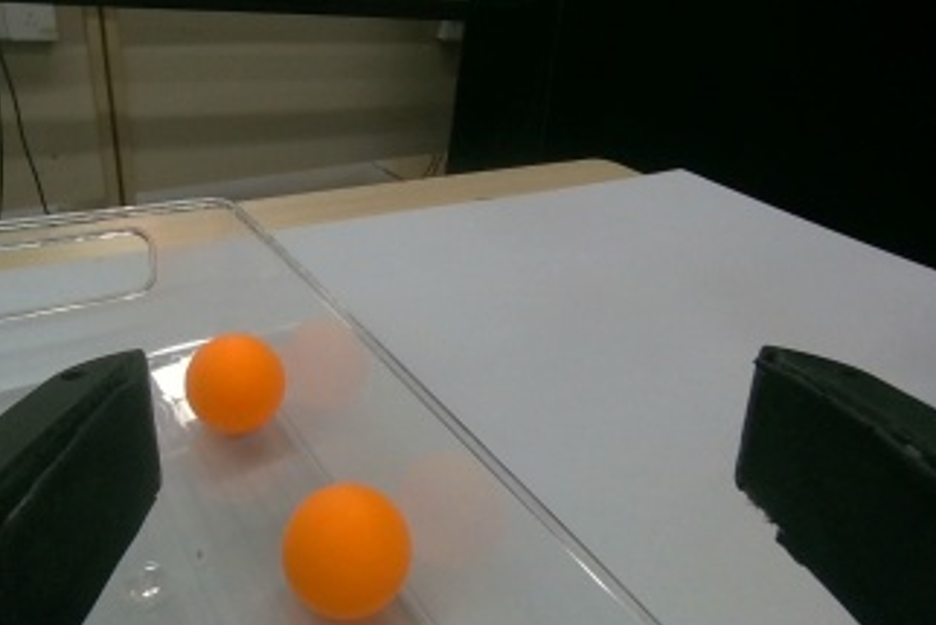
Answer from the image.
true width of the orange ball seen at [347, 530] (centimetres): 3.9
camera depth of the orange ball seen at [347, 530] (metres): 0.189
